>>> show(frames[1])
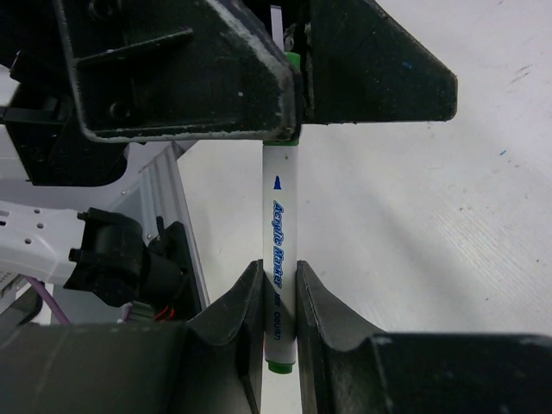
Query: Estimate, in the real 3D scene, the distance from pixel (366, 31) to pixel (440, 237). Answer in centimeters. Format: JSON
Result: {"value_cm": 24.0}
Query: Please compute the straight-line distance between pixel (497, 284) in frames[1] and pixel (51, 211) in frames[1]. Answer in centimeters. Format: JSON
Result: {"value_cm": 40.6}
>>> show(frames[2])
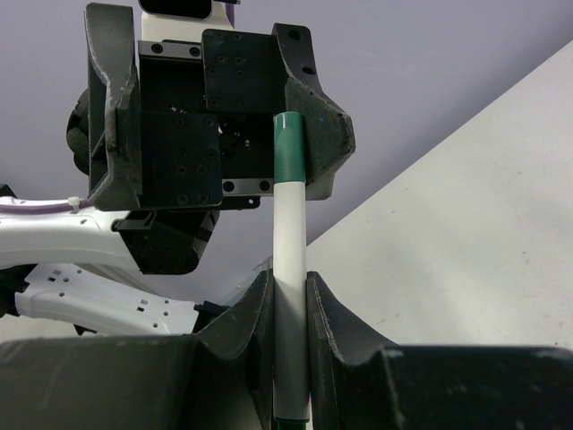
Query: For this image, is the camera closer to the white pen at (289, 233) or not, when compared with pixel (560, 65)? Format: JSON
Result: {"value": true}
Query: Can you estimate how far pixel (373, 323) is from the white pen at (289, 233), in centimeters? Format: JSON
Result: {"value_cm": 35.4}
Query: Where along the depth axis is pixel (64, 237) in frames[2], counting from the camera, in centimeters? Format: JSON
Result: {"value_cm": 31.6}
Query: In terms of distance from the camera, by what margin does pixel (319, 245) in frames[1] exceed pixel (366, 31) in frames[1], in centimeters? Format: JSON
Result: {"value_cm": 26.1}
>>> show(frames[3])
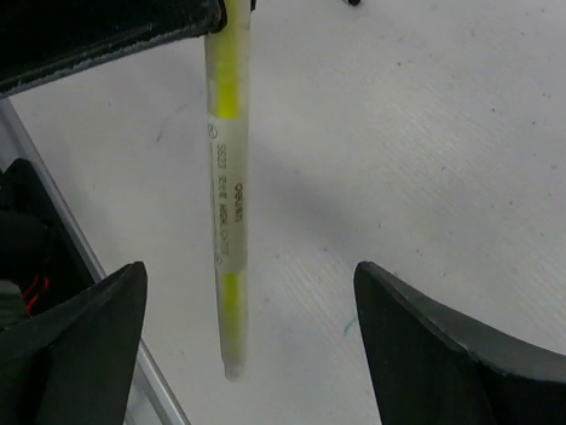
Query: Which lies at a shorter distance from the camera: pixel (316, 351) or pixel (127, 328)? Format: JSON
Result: {"value": "pixel (127, 328)"}
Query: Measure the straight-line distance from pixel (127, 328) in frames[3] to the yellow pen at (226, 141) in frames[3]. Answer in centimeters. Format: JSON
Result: {"value_cm": 5.8}
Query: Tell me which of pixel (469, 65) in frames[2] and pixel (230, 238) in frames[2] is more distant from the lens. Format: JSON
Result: {"value": "pixel (230, 238) in frames[2]"}
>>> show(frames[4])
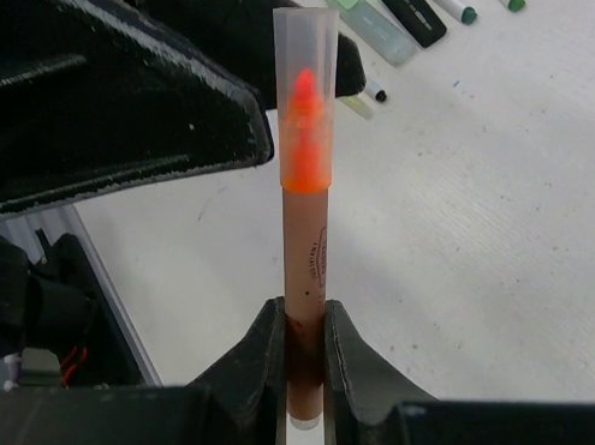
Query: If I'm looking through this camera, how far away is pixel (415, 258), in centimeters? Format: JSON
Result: {"value_cm": 33.8}
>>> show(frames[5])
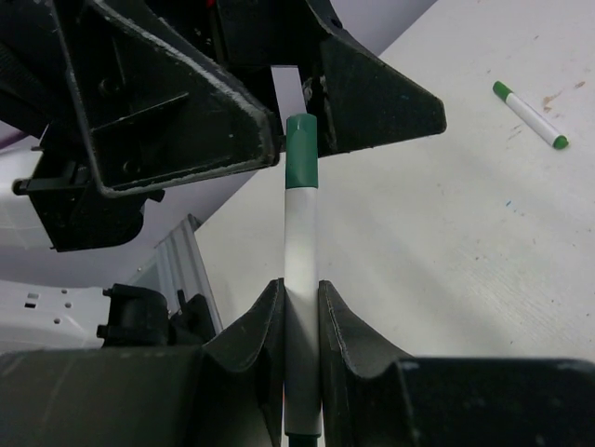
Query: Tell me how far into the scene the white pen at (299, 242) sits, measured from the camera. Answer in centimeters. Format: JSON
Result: {"value_cm": 13.1}
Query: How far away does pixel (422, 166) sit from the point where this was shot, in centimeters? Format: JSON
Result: {"value_cm": 43.6}
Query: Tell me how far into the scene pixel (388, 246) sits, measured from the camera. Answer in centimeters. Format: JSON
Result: {"value_cm": 40.8}
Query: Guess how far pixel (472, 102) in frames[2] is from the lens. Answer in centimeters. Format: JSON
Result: {"value_cm": 60.2}
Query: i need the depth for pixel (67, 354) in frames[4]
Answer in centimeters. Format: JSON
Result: {"value_cm": 44.1}
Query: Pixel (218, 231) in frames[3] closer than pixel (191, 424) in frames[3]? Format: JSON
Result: {"value": true}
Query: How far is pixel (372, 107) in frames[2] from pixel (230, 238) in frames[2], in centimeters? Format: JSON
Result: {"value_cm": 37.0}
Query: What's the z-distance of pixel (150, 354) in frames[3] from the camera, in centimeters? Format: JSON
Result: {"value_cm": 37.6}
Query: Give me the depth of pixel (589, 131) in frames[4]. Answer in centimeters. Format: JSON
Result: {"value_cm": 31.0}
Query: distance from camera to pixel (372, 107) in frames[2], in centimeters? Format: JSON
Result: {"value_cm": 59.9}
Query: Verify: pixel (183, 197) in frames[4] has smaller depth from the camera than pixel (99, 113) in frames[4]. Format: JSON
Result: {"value": false}
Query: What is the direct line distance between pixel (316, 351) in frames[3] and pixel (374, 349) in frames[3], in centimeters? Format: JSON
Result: {"value_cm": 20.0}
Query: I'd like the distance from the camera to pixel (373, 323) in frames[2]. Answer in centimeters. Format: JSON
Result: {"value_cm": 44.6}
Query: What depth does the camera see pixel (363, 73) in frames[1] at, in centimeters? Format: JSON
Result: {"value_cm": 11.2}
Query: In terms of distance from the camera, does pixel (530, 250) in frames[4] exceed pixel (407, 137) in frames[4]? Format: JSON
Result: {"value": false}
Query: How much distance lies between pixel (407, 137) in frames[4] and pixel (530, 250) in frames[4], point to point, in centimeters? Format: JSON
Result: {"value_cm": 12.7}
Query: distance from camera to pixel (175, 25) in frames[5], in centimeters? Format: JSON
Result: {"value_cm": 16.9}
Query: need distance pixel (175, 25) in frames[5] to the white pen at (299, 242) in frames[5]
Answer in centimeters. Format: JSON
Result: {"value_cm": 12.2}
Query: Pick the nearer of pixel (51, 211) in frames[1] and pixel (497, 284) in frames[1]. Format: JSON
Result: {"value": "pixel (497, 284) in frames[1]"}
